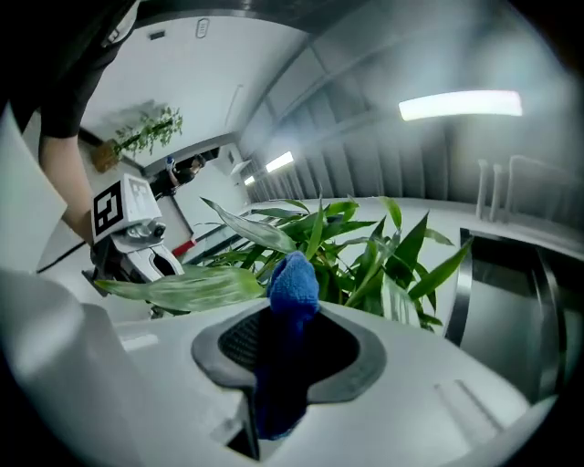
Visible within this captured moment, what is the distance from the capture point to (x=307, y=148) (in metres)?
2.451

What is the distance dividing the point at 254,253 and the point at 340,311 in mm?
269

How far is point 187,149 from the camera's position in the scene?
300.2cm

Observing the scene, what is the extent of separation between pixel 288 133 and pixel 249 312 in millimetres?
3275

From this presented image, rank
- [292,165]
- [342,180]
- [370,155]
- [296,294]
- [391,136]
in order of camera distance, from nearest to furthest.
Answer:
[296,294] → [391,136] → [370,155] → [342,180] → [292,165]

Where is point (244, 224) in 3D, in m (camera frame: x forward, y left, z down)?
(0.218, 0.081, -0.014)

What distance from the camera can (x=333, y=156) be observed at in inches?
84.00

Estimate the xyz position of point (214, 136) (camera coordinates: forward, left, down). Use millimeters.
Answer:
(3252, 2320, -2875)

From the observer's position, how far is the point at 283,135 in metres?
2.670

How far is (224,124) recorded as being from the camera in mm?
2845

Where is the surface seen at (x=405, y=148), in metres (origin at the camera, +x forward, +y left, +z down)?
(1.242, -1.369, -1.041)

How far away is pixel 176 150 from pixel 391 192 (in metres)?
5.150

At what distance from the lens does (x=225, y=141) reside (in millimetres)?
3548

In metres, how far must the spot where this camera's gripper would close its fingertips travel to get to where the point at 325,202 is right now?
2.597

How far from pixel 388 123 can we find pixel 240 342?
217.7 centimetres

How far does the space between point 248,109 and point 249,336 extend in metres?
4.132

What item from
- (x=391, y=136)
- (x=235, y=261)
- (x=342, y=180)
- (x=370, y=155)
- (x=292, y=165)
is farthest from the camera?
(x=292, y=165)

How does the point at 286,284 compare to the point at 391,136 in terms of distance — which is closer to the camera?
the point at 286,284

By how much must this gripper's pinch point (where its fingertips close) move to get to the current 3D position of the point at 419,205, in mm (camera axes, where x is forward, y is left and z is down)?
(1164, -1487, -380)

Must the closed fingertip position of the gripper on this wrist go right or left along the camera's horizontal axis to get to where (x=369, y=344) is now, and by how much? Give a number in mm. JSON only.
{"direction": "right", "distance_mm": 41}

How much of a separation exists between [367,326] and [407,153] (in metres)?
2.085

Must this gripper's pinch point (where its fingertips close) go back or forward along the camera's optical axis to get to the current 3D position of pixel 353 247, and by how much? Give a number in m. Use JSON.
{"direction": "forward", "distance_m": 0.982}

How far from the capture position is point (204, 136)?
2.980m

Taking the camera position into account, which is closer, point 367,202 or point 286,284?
point 286,284

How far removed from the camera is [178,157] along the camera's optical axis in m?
2.920

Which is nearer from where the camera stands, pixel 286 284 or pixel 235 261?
pixel 286 284

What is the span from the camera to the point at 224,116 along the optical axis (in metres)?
2.491
